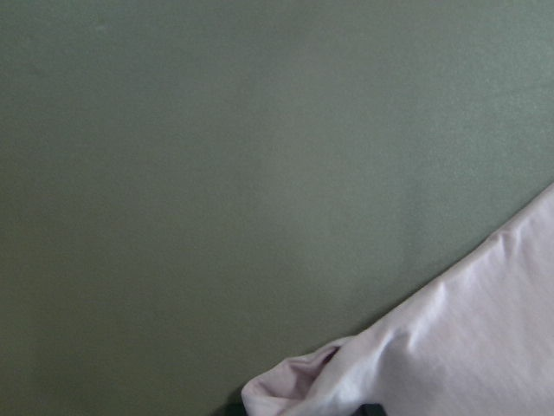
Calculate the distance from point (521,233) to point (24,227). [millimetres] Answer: My estimate is 197 millimetres.
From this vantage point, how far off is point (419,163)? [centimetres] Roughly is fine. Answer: Maybe 17 centimetres.
